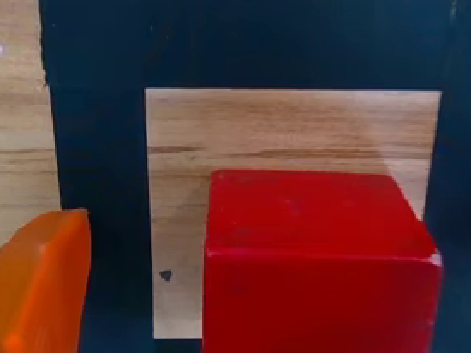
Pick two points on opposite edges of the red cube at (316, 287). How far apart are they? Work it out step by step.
True size ≈ 3.8 cm
Edge pixels: (204, 284), (439, 292)
Apparent size = √((439 − 204)² + (292 − 284)²) = 235 px
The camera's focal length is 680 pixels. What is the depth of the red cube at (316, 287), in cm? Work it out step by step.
Depth = focal length × true size / apparent size = 680 × 3.8 / 235 = 11.0 cm
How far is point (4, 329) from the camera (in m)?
0.097
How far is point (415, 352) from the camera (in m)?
0.115
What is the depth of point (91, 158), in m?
0.147
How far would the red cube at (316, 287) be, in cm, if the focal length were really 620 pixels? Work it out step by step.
Depth = focal length × true size / apparent size = 620 × 3.8 / 235 = 10.0 cm
